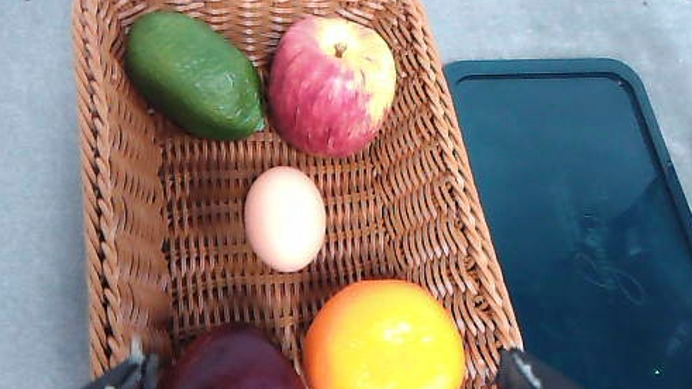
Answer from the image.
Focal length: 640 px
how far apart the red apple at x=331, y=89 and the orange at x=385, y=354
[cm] ~13.6 centimetres
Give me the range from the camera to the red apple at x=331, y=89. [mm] ~329 millimetres
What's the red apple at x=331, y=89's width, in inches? ~2.6 inches
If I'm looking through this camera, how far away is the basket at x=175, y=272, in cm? ~34.2 centimetres
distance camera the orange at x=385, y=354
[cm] ~28.8 centimetres
